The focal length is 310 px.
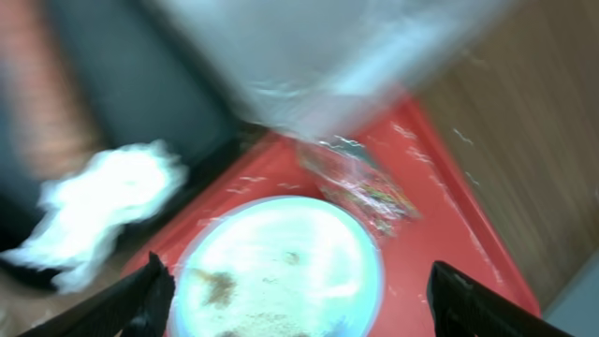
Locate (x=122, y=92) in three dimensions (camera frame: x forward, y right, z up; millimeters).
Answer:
(221, -130, 57)

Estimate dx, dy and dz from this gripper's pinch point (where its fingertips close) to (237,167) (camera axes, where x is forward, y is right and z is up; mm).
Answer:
(151, -50, 36)

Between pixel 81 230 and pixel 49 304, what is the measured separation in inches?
2.87

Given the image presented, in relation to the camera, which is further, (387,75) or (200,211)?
(387,75)

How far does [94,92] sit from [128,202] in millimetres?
83

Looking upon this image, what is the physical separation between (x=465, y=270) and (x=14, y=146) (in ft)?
1.399

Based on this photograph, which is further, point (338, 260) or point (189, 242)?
point (338, 260)

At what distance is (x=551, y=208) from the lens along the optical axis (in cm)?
37.0

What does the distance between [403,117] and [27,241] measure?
319 millimetres

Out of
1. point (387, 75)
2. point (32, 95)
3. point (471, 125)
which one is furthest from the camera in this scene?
point (471, 125)

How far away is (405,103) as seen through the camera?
0.277 m

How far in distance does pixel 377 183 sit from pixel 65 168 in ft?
0.833

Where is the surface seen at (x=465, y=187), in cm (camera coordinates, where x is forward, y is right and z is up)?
(30.8, 16.8, -1.8)

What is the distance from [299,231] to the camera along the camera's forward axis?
0.269 metres

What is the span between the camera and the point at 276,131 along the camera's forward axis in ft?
0.822

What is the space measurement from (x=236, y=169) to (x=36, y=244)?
15.1cm

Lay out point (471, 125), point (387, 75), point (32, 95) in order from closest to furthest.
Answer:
point (32, 95), point (387, 75), point (471, 125)

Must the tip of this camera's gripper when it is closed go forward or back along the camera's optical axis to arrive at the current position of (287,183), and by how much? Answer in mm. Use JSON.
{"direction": "forward", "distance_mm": 170}

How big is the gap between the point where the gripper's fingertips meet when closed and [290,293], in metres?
0.195

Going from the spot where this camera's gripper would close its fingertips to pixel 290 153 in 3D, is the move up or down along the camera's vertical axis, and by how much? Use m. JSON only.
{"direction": "up", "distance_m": 0.047}

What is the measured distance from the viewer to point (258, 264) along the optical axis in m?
0.262

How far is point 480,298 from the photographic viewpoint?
0.069 metres

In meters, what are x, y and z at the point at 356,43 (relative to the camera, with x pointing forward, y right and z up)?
(0.264, 0.049, 0.110)

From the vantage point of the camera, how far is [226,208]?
25.1 cm

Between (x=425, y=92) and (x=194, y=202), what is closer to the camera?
(x=194, y=202)

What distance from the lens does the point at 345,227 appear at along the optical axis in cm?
27.2

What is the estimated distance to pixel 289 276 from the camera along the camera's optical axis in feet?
0.891
